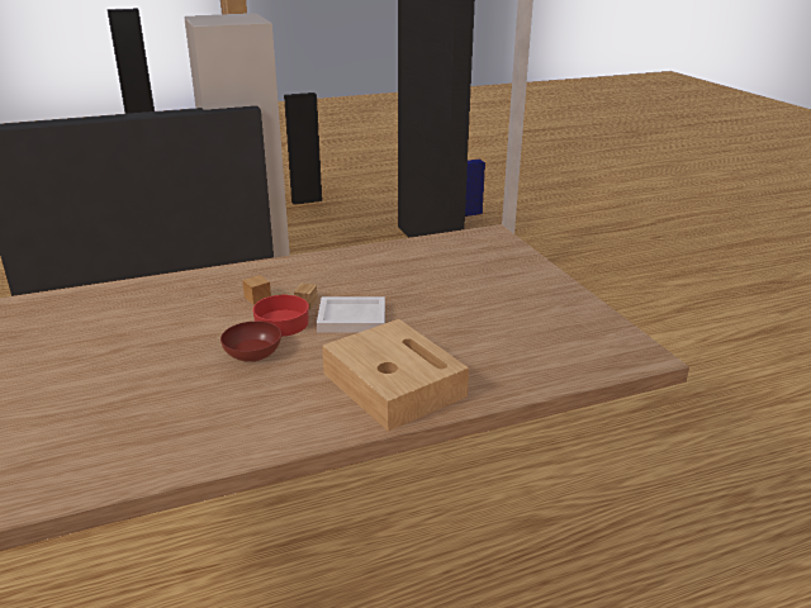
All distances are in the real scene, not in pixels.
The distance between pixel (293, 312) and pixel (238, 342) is 0.12 meters.
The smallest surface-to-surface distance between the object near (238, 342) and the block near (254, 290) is 0.11 meters.
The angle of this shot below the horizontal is 28°.
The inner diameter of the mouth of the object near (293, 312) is 0.08 meters.
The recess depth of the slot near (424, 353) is 0.02 meters.
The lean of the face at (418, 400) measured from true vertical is 0°.
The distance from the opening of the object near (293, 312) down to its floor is 0.03 meters.
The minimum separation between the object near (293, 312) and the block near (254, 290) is 0.04 meters.
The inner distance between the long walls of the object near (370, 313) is 0.07 meters.
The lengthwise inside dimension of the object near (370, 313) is 0.08 meters.
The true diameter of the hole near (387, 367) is 0.03 meters.
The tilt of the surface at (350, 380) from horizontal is 90°.
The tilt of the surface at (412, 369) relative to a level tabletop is 0°.
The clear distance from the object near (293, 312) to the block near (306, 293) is 0.01 meters.
